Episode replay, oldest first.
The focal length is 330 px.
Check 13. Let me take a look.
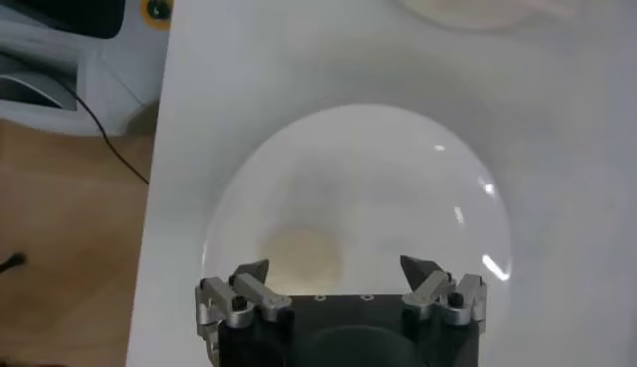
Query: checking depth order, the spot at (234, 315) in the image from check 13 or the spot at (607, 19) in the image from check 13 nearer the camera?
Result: spot at (234, 315) in the image from check 13
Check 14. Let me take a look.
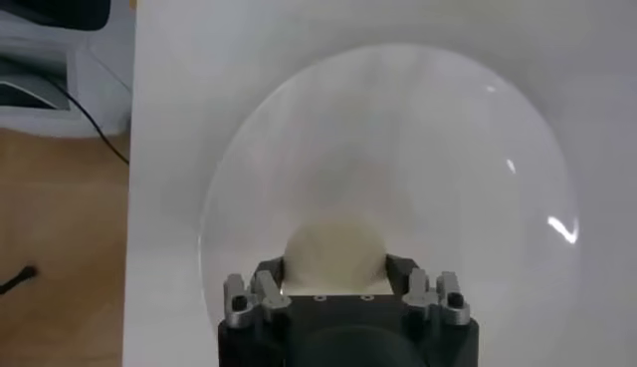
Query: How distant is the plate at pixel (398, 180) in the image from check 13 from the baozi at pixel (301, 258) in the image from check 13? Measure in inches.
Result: 5.0
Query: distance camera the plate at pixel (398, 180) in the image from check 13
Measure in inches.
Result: 13.2
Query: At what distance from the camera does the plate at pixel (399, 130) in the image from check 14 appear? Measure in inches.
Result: 10.4
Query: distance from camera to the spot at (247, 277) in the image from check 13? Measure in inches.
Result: 7.0
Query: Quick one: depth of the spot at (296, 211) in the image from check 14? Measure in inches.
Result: 10.1
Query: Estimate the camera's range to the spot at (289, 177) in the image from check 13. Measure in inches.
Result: 12.2
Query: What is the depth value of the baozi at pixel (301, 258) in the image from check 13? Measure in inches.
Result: 12.6
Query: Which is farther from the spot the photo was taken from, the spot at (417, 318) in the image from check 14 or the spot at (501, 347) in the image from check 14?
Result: spot at (501, 347) in the image from check 14
